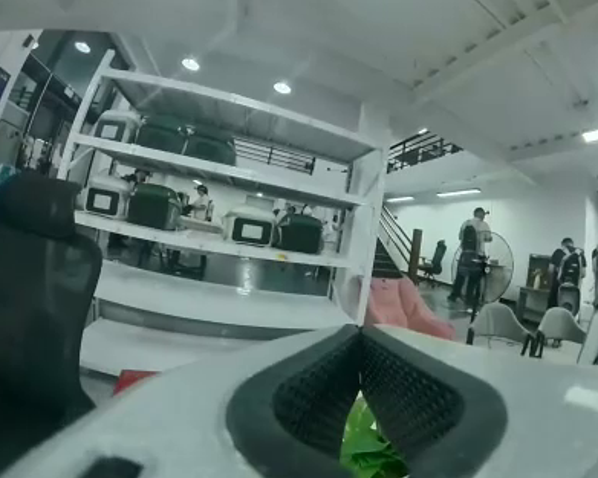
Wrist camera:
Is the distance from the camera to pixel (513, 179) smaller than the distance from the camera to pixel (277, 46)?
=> No
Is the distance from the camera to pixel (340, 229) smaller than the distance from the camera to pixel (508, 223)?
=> Yes
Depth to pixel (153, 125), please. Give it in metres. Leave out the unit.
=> 1.25
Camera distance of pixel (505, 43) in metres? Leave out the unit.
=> 0.88
